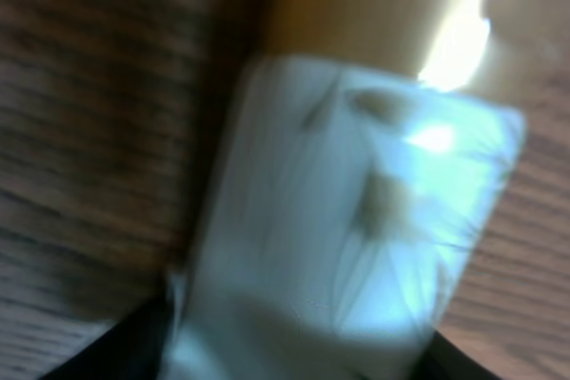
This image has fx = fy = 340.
my fingertips and the gold cap located at (477, 48): how far apart? No need to be exact. Answer in a sentence. From the fingertips, the distance to the gold cap located at (477, 48) comes to 10 cm.
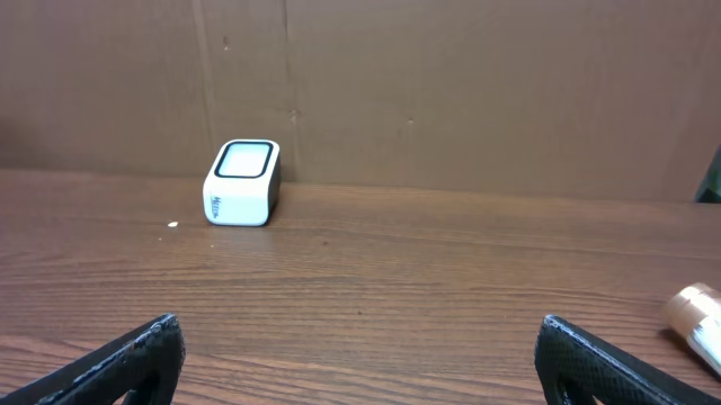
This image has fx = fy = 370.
my fingertips and the white Pantene tube located at (692, 309): how far apart? No need to be exact. Answer in a sentence. From the fingertips, the distance to the white Pantene tube located at (692, 309) comes to 36 cm.
